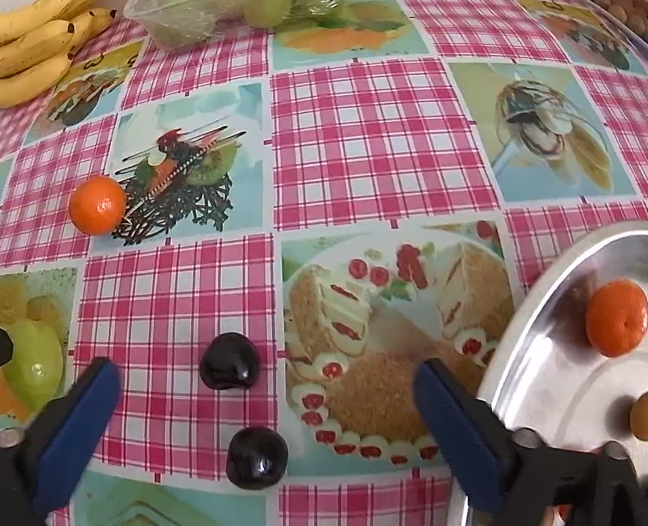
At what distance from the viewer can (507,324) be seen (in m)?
0.160

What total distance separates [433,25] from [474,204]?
0.168 m

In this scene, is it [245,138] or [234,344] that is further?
[245,138]

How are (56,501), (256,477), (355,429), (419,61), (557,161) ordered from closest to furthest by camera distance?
1. (56,501)
2. (256,477)
3. (355,429)
4. (557,161)
5. (419,61)

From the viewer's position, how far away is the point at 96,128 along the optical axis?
0.776 feet

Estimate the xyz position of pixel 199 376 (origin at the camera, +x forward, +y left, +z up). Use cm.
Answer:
(16.5, 5.9, -5.5)

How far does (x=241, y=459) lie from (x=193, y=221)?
12.9cm

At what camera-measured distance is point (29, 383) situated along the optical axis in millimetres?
141

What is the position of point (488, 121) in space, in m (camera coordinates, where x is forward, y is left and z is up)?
(0.203, -0.106, 0.087)

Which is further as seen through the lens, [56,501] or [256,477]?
[256,477]

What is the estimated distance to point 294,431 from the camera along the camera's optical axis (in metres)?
0.152

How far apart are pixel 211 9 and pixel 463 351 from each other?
0.910 feet

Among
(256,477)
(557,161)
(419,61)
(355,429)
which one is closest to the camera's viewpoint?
(256,477)

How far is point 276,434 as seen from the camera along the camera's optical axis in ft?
0.463

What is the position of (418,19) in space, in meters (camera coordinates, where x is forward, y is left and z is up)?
(0.246, -0.085, 0.196)

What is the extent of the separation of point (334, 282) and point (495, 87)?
176 millimetres

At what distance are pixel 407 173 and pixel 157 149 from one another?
0.528 feet

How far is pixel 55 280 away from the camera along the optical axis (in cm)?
19.1

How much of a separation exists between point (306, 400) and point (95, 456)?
0.394 feet

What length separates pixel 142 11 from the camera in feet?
0.719

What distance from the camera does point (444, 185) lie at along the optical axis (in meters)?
0.189

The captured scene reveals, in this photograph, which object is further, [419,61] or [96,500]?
[419,61]

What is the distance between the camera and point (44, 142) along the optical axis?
0.242 metres
